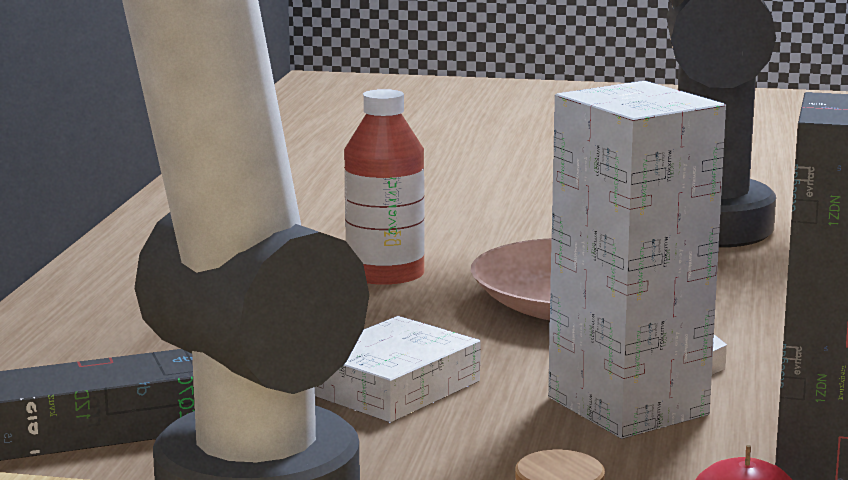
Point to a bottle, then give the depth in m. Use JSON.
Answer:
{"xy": [385, 191], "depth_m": 1.252}

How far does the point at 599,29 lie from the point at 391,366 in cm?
96.3

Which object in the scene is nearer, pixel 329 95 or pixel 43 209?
pixel 43 209

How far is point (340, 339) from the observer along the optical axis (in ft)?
2.92

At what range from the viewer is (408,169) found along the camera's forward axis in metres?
1.25

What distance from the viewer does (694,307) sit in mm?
1010

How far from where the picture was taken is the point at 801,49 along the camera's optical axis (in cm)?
189.0

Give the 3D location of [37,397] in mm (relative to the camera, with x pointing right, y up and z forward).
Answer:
(-221, -90, 977)

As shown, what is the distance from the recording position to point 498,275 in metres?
1.25

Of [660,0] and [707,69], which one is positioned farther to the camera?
[660,0]

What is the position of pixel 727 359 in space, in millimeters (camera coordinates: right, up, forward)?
(201, -79, 1129)

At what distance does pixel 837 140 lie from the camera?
2.790ft

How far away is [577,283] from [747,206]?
0.37 metres

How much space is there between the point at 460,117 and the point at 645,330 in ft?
2.66

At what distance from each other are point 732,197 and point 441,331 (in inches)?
14.53

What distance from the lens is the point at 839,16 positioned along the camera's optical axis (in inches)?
73.69

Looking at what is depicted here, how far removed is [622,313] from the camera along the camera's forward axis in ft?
3.23

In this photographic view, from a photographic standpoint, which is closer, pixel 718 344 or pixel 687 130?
pixel 687 130
